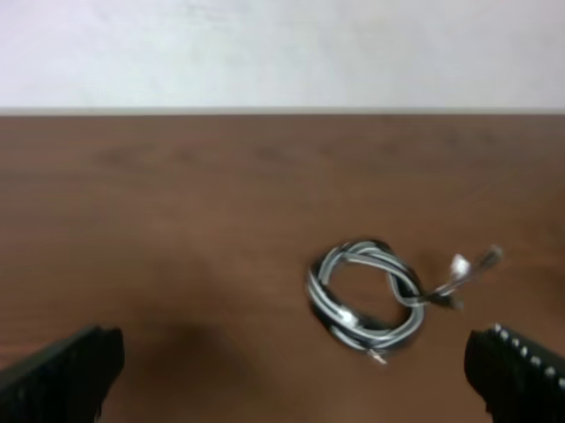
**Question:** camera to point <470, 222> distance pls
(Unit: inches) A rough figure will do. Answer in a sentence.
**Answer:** From the viewpoint of this photo, point <470, 222> is 20 in away.

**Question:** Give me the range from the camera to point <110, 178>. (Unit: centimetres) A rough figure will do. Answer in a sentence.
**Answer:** In this image, the depth of point <110, 178> is roughly 45 cm.

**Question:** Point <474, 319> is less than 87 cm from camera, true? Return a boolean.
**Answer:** True

